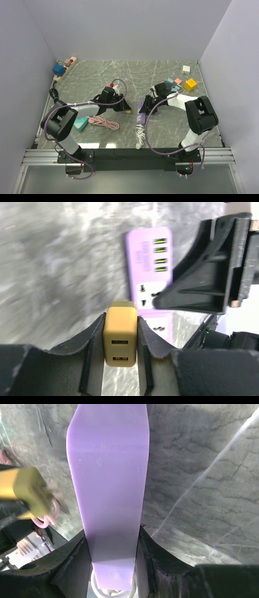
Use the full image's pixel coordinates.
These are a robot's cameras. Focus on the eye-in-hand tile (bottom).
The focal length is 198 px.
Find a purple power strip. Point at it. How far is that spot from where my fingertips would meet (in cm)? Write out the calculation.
Where the fingertips would meet: pixel (113, 529), depth ≈ 14.9 cm
Purple power strip: pixel (109, 480), depth ≈ 8.1 cm
Ahead = object depth - fingertip depth = 8.1 - 14.9 = -6.8 cm
Right of the fingertips ≈ 0.1 cm
Down from the fingertips ≈ -2.8 cm
Distance = √(ahead² + right² + down²) = √((-6.8)² + 0.1² + (-2.8)²) = 7.4 cm
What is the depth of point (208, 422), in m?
0.088
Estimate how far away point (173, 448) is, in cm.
10.8
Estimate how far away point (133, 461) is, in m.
0.073
